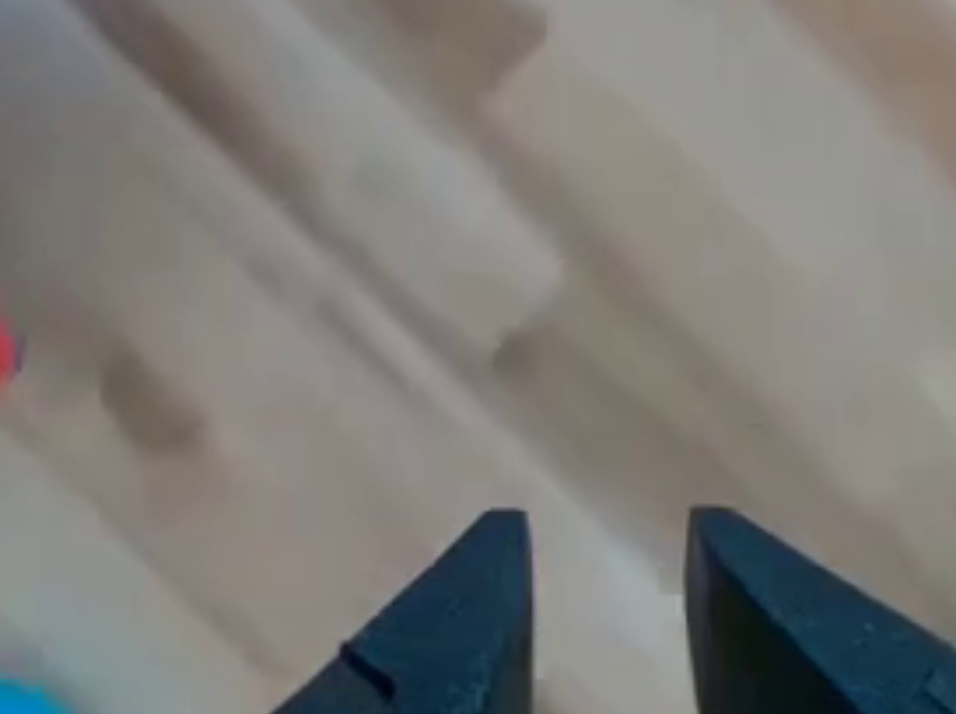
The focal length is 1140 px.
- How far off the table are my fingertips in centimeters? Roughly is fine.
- I'd estimate 20 centimeters.
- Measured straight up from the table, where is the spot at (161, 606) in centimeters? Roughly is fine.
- It's 0 centimeters up.
